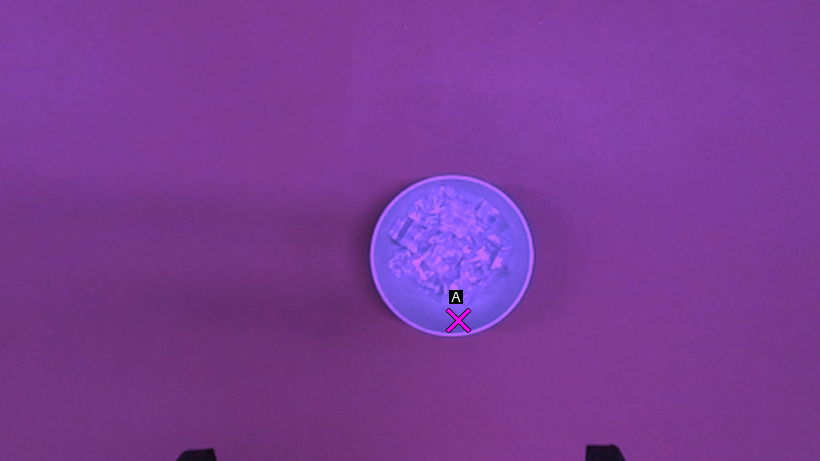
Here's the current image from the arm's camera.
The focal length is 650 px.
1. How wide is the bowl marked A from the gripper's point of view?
Approximately 14.2 cm.
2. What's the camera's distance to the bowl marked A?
Looks like 56.9 cm.
